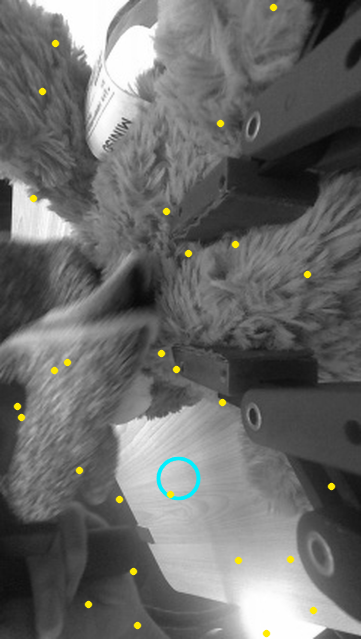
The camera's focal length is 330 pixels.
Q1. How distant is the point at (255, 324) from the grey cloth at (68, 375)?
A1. 0.074 m

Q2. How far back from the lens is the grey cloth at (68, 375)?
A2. 0.122 m

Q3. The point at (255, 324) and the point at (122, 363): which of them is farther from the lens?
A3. The point at (122, 363)

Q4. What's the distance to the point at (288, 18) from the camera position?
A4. 0.067 m

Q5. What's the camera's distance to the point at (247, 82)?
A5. 0.077 m

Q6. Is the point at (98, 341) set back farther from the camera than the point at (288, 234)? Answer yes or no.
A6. Yes

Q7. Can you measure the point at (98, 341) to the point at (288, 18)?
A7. 0.102 m

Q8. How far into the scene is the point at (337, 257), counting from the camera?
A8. 0.075 m

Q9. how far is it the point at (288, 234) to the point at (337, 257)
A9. 0.013 m

